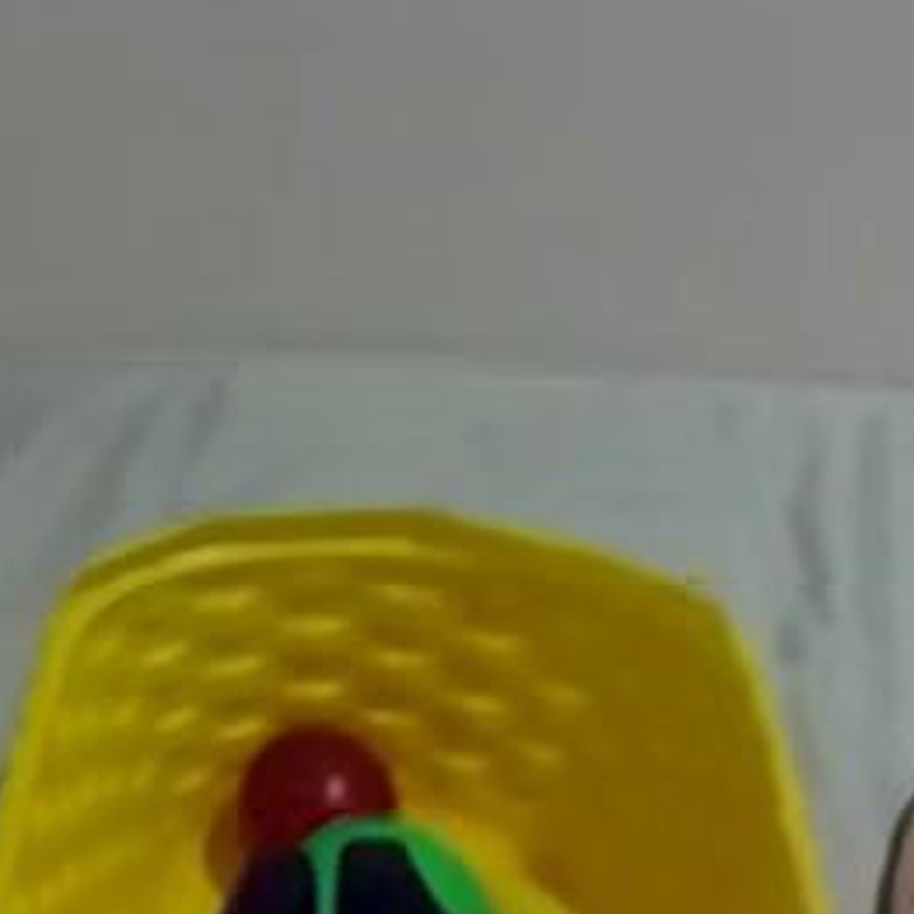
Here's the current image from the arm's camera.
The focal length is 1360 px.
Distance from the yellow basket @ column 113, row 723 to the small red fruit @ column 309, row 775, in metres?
around 0.063 m
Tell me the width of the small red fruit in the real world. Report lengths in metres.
around 0.044 m
